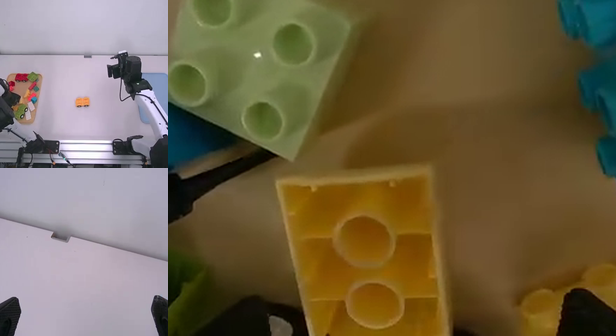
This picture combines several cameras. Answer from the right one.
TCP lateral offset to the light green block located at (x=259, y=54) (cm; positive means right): -3.0
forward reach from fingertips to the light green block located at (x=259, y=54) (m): 0.018
